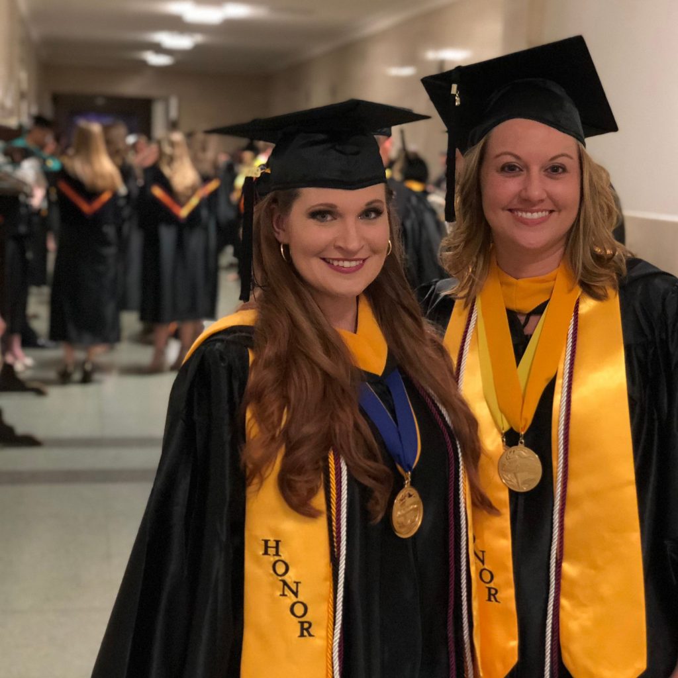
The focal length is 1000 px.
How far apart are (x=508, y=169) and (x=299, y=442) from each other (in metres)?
0.81

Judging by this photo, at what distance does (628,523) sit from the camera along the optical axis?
2.02m

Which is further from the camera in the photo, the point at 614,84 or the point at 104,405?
the point at 104,405

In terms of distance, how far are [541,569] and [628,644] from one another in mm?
222

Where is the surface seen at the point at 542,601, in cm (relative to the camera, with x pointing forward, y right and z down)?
(205, 42, 54)

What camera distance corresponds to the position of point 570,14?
5141 millimetres

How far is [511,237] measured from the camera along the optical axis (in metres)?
2.14

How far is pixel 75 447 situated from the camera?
19.8ft

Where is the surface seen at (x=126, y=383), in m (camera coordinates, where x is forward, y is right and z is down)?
(7.86, -1.67, 0.35)

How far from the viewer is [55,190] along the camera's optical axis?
7723 millimetres

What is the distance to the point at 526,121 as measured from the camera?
2.16 m

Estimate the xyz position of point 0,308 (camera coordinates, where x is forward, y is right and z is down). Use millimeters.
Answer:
(6438, -2170, -193)

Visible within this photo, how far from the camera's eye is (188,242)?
8.52 meters

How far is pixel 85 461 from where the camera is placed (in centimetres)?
578

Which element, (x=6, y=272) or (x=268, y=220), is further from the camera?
(x=6, y=272)

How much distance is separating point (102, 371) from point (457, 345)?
6486mm

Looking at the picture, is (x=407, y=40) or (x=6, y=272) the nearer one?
(x=6, y=272)

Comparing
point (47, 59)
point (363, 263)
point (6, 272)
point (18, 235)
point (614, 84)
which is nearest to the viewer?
point (363, 263)

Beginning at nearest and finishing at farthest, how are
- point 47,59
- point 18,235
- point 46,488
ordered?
point 46,488 < point 18,235 < point 47,59

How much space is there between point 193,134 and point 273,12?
18.5 ft

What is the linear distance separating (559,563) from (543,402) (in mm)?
328

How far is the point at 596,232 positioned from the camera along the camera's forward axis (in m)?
2.15

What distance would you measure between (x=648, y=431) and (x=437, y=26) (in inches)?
412
